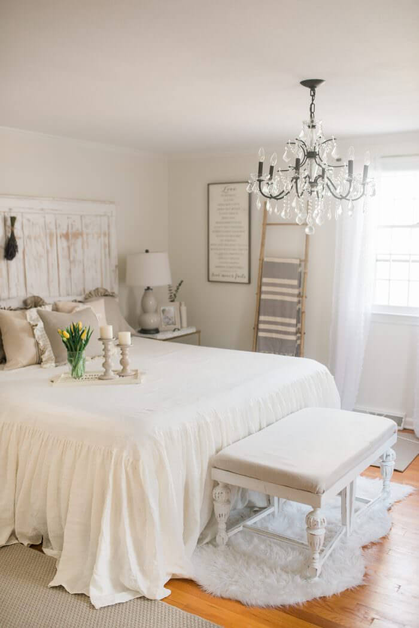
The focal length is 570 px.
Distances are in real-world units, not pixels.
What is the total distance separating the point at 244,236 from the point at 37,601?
386 cm

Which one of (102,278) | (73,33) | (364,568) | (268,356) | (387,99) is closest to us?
(73,33)

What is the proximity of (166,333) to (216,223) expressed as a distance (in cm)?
124

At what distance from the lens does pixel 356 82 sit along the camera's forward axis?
9.78 ft

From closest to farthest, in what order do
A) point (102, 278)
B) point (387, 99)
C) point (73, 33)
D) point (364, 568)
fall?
1. point (73, 33)
2. point (364, 568)
3. point (387, 99)
4. point (102, 278)

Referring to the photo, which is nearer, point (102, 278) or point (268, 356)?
point (268, 356)

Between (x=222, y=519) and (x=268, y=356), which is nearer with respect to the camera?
(x=222, y=519)

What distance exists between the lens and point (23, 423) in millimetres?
2912

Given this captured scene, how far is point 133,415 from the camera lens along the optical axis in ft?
9.05

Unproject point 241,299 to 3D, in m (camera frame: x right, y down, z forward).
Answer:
(0.32, -0.15, 5.74)

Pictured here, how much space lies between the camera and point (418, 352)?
15.5 feet

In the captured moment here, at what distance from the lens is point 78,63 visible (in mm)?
2650

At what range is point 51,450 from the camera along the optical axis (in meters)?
2.76

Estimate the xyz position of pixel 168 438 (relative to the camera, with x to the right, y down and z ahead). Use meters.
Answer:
(-0.19, 0.58, 2.68)

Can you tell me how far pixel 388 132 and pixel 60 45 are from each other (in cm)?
304

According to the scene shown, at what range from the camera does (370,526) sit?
125 inches

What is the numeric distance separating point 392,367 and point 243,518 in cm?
226

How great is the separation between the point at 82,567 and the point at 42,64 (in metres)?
2.33

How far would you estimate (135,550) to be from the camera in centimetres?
252

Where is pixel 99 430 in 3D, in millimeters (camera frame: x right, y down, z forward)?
(-512, 538, 2660)

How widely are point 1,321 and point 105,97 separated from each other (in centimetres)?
167

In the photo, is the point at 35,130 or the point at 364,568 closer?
the point at 364,568

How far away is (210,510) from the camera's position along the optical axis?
297cm
